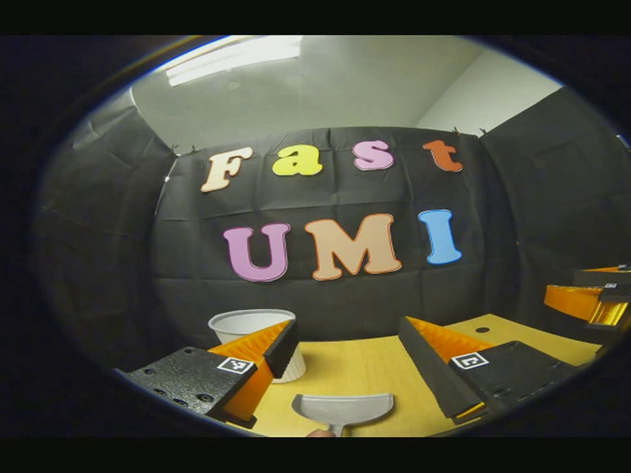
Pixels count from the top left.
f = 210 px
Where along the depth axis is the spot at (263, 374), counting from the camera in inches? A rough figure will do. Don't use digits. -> Three inches
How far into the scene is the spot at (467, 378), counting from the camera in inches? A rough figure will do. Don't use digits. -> Two inches
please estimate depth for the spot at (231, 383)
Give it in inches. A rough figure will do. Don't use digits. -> Two inches
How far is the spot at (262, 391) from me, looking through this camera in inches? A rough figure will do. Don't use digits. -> Three inches
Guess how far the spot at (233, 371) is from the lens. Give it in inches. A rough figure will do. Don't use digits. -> Three inches
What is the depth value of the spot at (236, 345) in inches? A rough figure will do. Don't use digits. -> Four inches
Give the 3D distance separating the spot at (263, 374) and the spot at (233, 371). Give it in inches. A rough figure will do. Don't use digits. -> One inch
